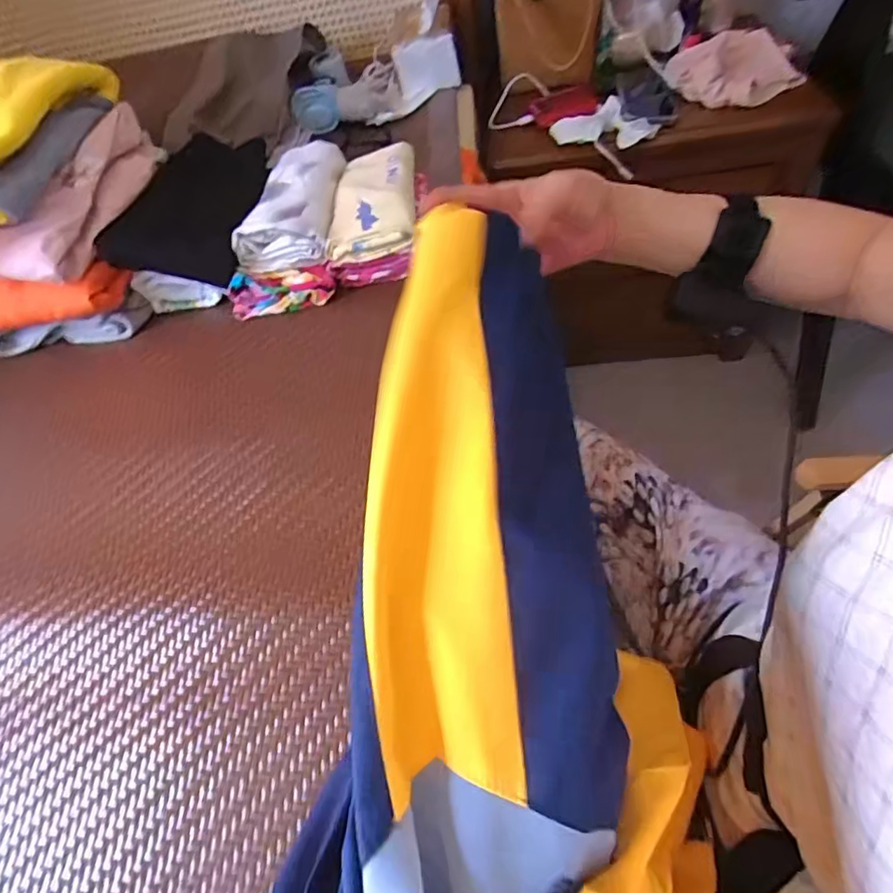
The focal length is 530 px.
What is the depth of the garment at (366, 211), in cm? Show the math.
Endpoints: (372, 152), (372, 260)
Physical size ≈ 12.5 cm
Size in pixels = 260 − 152 = 108 px
Depth = focal length × physical size ÷ size in pixels = 530 × 12.5 ÷ 108 = 61.3 cm
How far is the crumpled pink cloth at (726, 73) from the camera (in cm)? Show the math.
Endpoints: (682, 97), (788, 46)
Physical size ≈ 17.4 cm
Size in pixels = √((788 − 682)² + (97 − 46)²) = 118 px
Depth = focal length × physical size ÷ size in pixels = 530 × 17.4 ÷ 118 = 78.2 cm
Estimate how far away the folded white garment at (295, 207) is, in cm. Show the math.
Endpoints: (307, 143), (277, 272)
Physical size ≈ 15.8 cm
Size in pixels = √((307 − 277)² + (272 − 143)²) = 132 px
Depth = focal length × physical size ÷ size in pixels = 530 × 15.8 ÷ 132 = 63.4 cm
